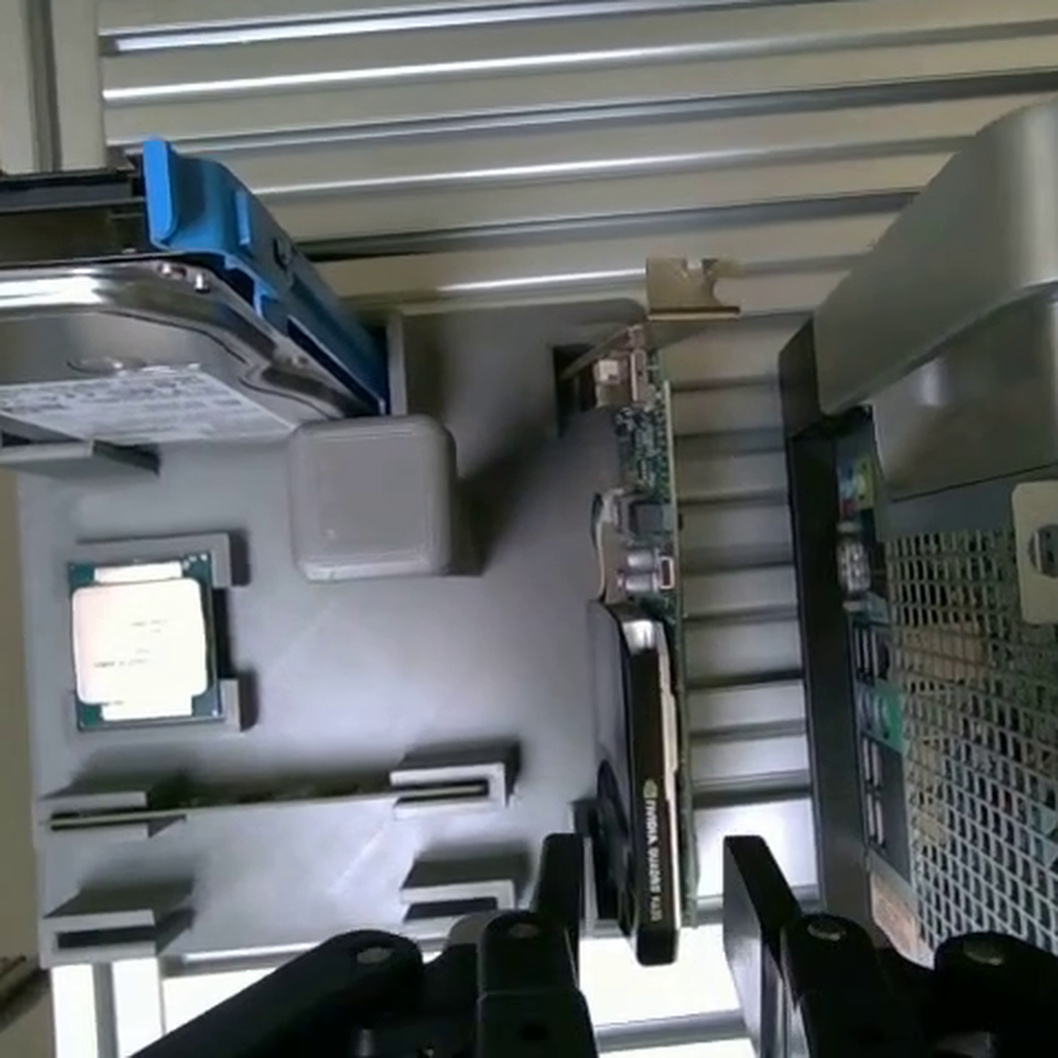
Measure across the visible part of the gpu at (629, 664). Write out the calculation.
Physical size: about 15.7 cm
Edges: (613, 332), (645, 962)
Size in the image = sqrt((645 - 613)^2 + (962 - 332)^2) = 631 px
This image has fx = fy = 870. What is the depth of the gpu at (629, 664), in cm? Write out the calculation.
Distance from the camera = focal length * physical size / size in the image = 870 * 15.7 / 631 = 21.6 cm
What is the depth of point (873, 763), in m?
0.266
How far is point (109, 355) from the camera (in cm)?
17.9
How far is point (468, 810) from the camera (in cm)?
26.7
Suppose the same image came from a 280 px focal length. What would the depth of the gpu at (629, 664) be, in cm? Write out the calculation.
Distance from the camera = focal length * physical size / size in the image = 280 * 15.7 / 631 = 7.0 cm
